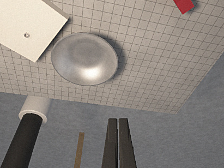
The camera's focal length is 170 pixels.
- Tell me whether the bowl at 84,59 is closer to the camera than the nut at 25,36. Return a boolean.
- False
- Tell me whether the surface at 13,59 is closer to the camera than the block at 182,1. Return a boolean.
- False
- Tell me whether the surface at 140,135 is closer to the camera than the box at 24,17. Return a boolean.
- False
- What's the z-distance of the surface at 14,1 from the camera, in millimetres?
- The estimated depth of the surface at 14,1 from the camera is 322 millimetres.
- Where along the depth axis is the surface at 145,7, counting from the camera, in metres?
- The z-distance from the camera to the surface at 145,7 is 0.347 metres.
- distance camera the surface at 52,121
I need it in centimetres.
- The estimated depth of the surface at 52,121 from the camera is 225.9 centimetres.
